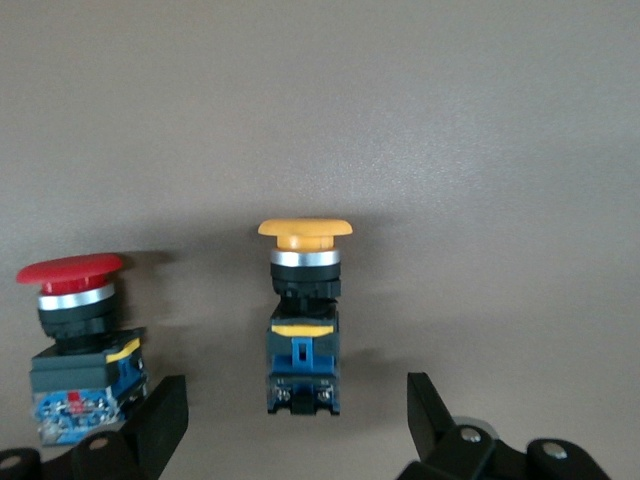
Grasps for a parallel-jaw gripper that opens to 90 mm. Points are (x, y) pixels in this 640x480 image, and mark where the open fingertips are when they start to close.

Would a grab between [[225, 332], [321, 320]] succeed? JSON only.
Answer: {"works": false, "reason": "finger_hits_object"}

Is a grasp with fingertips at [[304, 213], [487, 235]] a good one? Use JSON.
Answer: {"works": false, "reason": "finger_hits_object"}

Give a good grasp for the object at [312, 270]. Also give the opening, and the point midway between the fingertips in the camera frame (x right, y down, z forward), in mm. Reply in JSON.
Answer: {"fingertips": [[249, 305], [363, 309]], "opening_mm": 52, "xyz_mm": [-7, 30, 176]}

